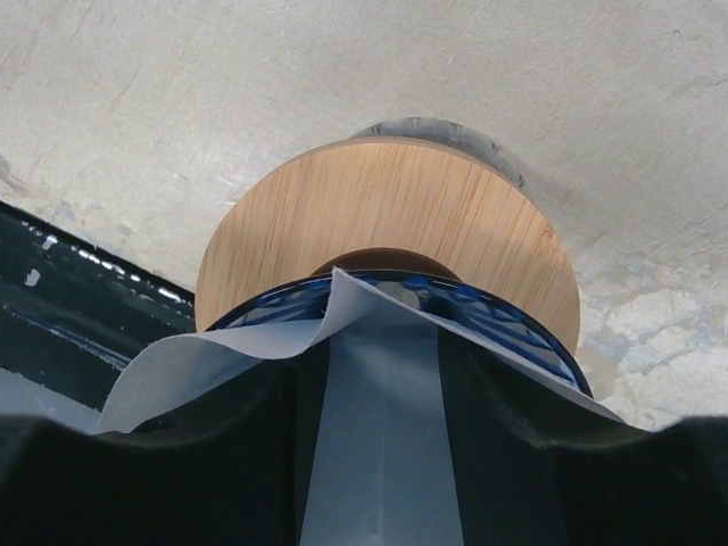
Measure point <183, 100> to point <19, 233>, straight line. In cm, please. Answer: 13.4
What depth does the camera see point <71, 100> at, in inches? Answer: 10.1
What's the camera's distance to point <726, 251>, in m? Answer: 0.230
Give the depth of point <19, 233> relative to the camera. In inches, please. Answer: 11.5
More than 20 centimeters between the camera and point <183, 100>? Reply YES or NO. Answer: YES
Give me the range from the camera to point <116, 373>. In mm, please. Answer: 315
